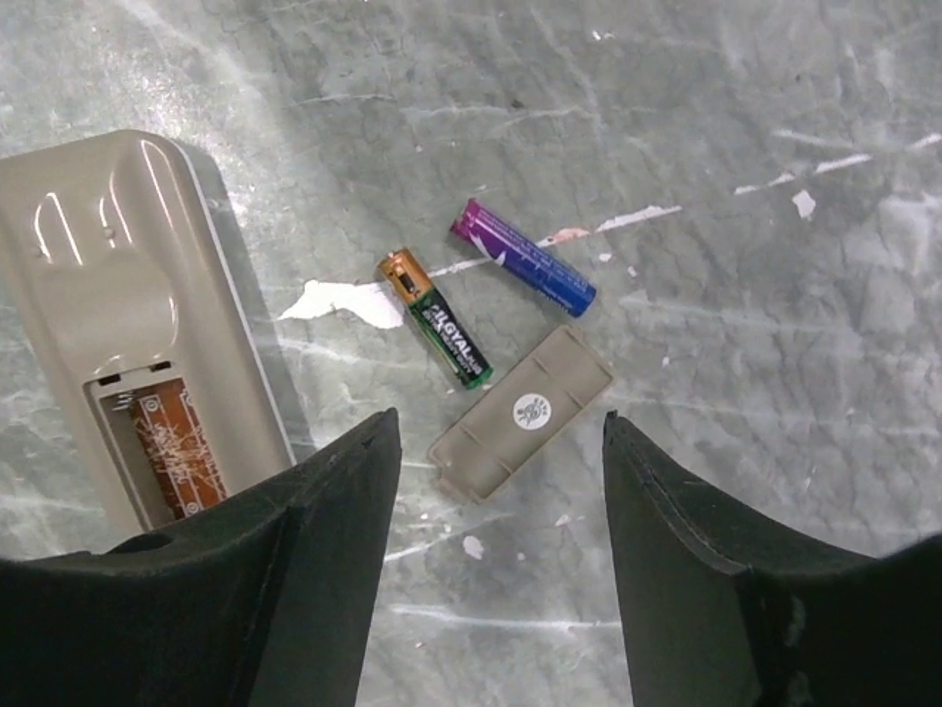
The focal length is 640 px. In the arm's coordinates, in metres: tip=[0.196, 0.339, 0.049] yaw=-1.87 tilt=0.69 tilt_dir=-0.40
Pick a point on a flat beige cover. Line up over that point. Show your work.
Flat beige cover: pixel (523, 414)
Going straight down, the gripper lands at: (492, 391)
Error right in the image ≈ 0.009 m
Error up in the image ≈ -0.008 m
Image right, in the arm's axes = (cos(yaw), sin(yaw)) = (cos(-1.87), sin(-1.87)) = (-0.295, -0.956)
Image up, in the arm's axes = (-sin(yaw), cos(yaw)) = (0.956, -0.295)
Move = error right × image right + error up × image up = 0.009 × (-0.295, -0.956) + (-0.008) × (0.956, -0.295) = (-0.010, -0.006) m
Target = tip + move = (0.196, 0.339) + (-0.010, -0.006) = (0.186, 0.333) m
Distance to move = √((-0.010)² + (-0.006)²) = 0.012 m
Already lined up (within 0.02 m)? 0.012 < 0.02, so yes
